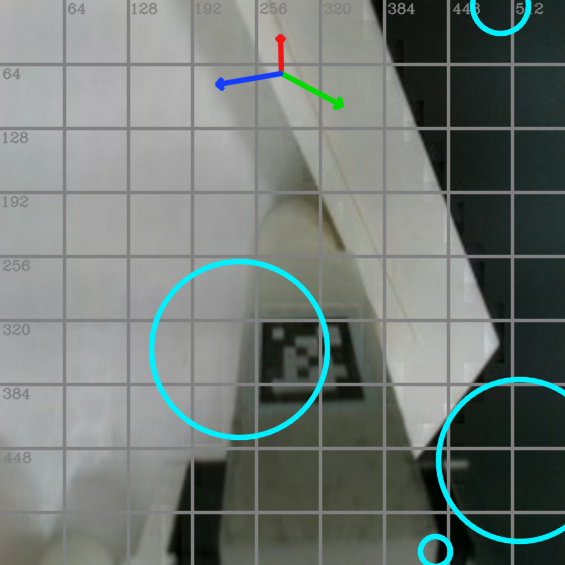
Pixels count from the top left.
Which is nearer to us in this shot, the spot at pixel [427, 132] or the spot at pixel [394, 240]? the spot at pixel [394, 240]
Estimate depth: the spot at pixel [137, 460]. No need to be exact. 15 centimeters
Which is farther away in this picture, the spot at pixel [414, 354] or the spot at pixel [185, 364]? the spot at pixel [185, 364]
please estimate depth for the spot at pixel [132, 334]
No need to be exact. 14 centimeters
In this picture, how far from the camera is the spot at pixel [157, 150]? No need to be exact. 13 centimeters
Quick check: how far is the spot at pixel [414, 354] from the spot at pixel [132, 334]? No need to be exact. 10 centimeters
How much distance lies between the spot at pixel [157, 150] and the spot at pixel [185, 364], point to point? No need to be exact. 4 centimeters
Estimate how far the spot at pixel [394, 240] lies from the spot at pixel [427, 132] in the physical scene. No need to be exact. 4 centimeters
